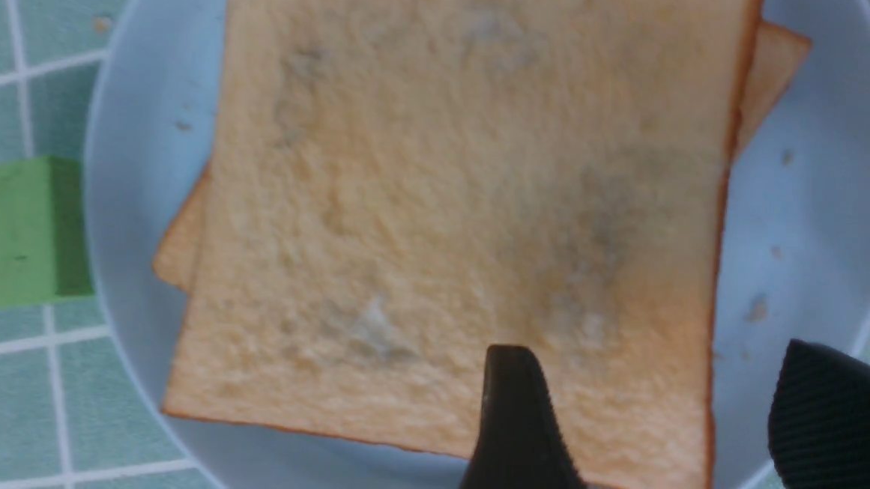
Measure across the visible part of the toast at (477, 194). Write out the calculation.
Real span ≈ 10.7 cm
Edge pixels: (210, 164), (722, 222)
Span in the image = √((722 − 210)² + (222 − 164)²) = 515 px
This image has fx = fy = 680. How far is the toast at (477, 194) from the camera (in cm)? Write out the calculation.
Depth = focal length × real span / span in the image = 680 × 10.7 / 515 = 14.1 cm
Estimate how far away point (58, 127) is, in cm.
20.7
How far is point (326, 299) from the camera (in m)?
0.145
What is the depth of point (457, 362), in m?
0.139
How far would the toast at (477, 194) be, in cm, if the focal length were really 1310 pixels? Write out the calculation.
Depth = focal length × real span / span in the image = 1310 × 10.7 / 515 = 27.2 cm
